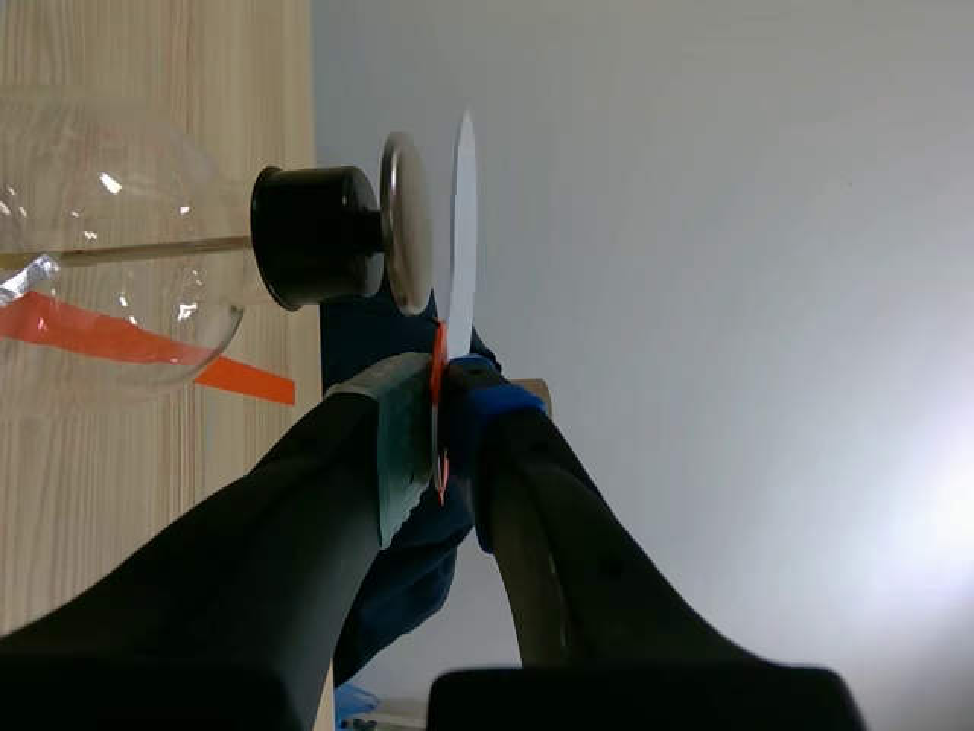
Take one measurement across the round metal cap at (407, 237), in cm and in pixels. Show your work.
Real size: about 4.7 cm
Endpoints: (398, 132), (415, 314)
Size in the image = sqrt((415 - 398)^2 + (314 - 132)^2) = 183 px
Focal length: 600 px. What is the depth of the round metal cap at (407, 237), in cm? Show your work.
Distance from the camera = focal length * real size / size in the image = 600 * 4.7 / 183 = 15.4 cm
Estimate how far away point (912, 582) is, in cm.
153.0
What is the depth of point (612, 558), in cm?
6.7
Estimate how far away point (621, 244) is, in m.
1.014
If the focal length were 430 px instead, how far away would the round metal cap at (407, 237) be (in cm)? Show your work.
Distance from the camera = focal length * real size / size in the image = 430 * 4.7 / 183 = 11.0 cm
